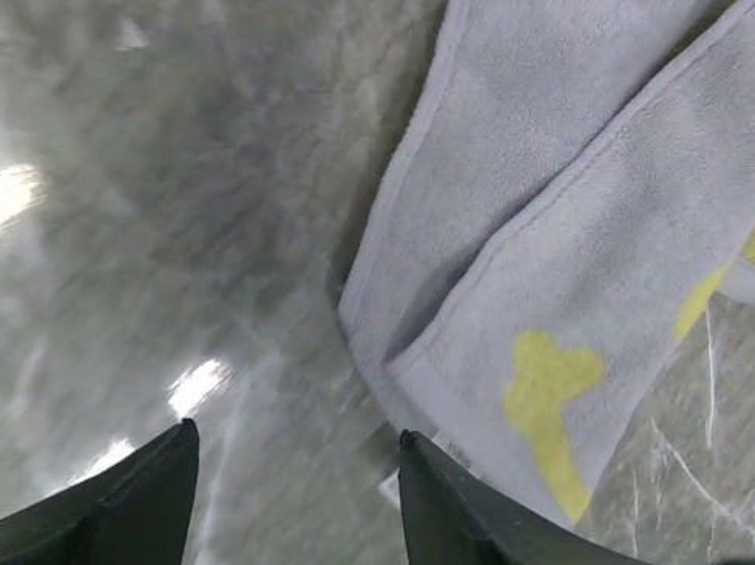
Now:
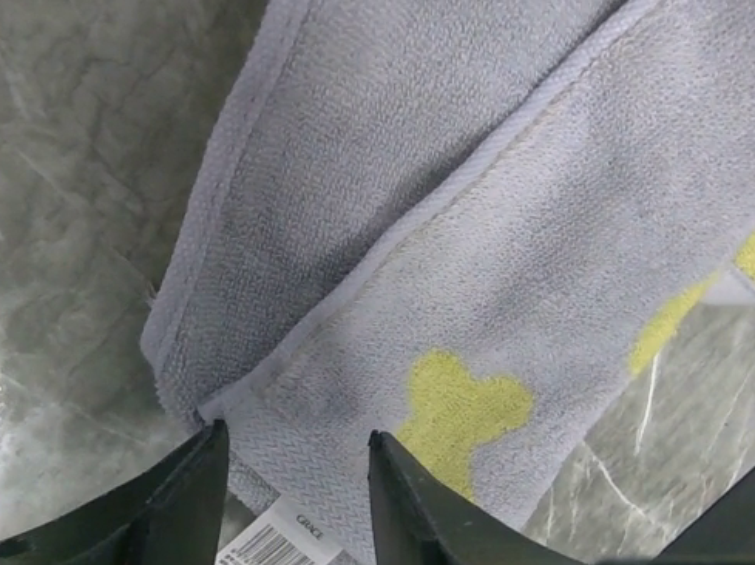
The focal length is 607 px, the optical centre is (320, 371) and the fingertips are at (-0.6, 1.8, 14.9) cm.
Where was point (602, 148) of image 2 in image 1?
[637, 182]
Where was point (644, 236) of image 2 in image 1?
[675, 239]
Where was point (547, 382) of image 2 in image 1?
[613, 349]
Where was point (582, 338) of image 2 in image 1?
[637, 315]
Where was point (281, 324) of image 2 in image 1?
[426, 305]
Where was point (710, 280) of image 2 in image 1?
[727, 268]
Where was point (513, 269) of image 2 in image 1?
[581, 268]
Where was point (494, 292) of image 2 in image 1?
[569, 285]
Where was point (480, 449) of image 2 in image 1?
[568, 403]
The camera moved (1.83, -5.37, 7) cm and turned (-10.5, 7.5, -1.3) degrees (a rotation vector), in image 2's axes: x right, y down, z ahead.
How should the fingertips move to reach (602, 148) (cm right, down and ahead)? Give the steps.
Match in image 1: (637, 182)
Lens distortion: small
With the camera's turn undone = (637, 182) rotated by (10.5, -7.5, 1.3) degrees = (566, 74)
Shift in y = 74 − 148 = -74 px
Pixels from centre = 74 − 371 = -297 px
Depth = (focal length × move down − pixels from centre × move ahead) / shift = (607 × (-5.37) − (-297) × 7) / (-74) = (-3259.59 − (-2079)) / (-74) = -1180.59 / (-74) = 16.0 cm
Right of the camera = (x − centre x) × depth / focal length = (602 − 320) × 16.0 / 607 = 7.4 cm
Down from the camera = (y − centre y) × depth / focal length = (148 − 371) × 16.0 / 607 = -5.9 cm
From the fingertips = (right, down, depth) − fingertips = (7.4, -5.9, 16.0) − (-0.6, 1.8, 14.9) = (8.0, -7.7, 1.1) cm
Would closing now pinch that exact spot? no
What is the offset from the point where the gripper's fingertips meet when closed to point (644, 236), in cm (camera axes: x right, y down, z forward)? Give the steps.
Match in image 1: (675, 239)
Lens distortion: small
With the camera's turn undone = (675, 239) rotated by (10.5, -7.5, 1.3) degrees = (595, 137)
Shift in y = 137 − 236 = -99 px
Pixels from centre = 137 − 371 = -234 px
Depth = (focal length × move down − pixels from centre × move ahead) / shift = (607 × (-5.37) − (-234) × 7) / (-99) = (-3259.59 − (-1638)) / (-99) = -1621.59 / (-99) = 16.4 cm
Right of the camera ≈ 8.9 cm
Down from the camera ≈ -3.7 cm
From the fingertips = (right, down, depth) − fingertips = (8.9, -3.7, 16.4) − (-0.6, 1.8, 14.9) = (9.5, -5.5, 1.5) cm
Would closing now pinch that exact spot? no
